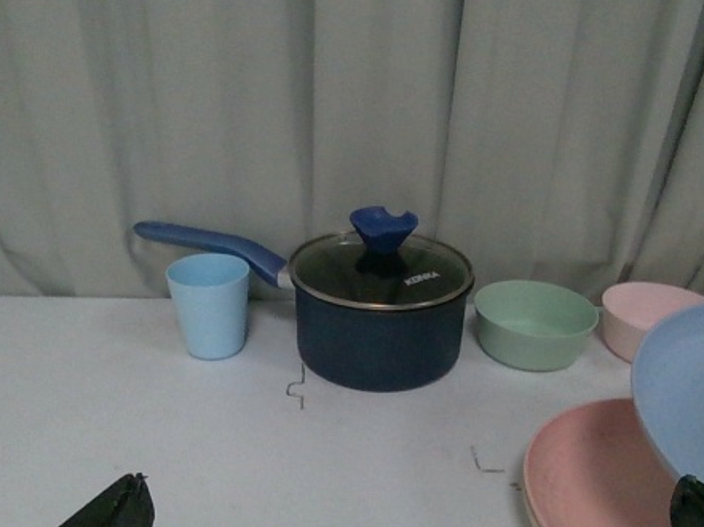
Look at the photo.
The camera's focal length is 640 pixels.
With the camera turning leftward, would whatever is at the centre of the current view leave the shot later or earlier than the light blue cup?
Earlier

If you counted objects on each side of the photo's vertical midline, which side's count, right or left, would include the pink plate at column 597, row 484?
Right

